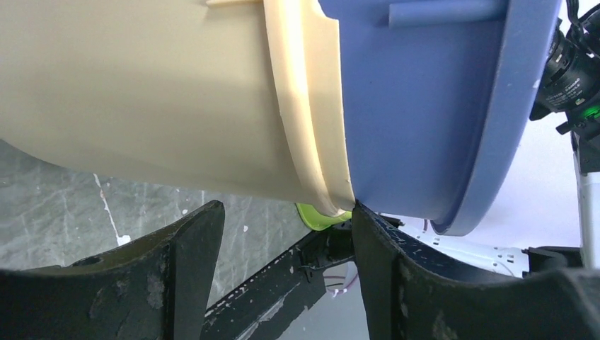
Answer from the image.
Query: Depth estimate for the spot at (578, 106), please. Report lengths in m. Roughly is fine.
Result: about 0.30 m
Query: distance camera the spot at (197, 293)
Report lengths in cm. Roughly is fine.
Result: about 11 cm
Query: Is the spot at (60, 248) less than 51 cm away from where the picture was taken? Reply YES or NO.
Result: YES
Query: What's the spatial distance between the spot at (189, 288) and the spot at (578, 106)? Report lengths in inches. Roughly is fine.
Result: about 15 in
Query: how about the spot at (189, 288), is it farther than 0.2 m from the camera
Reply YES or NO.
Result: NO
